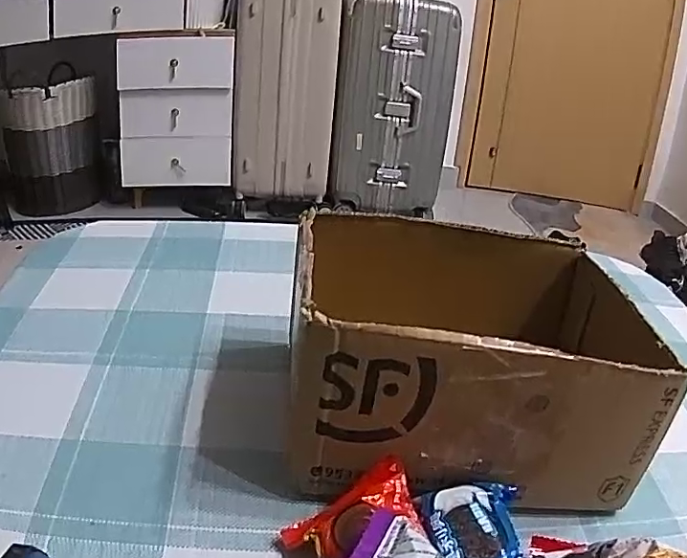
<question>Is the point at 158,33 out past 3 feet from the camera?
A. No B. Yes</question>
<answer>B. Yes</answer>
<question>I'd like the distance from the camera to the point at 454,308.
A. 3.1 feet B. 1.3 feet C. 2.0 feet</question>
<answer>B. 1.3 feet</answer>
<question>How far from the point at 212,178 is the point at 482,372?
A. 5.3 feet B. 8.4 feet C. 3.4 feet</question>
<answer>A. 5.3 feet</answer>
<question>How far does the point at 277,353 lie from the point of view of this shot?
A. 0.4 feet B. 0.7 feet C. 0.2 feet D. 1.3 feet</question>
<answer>D. 1.3 feet</answer>
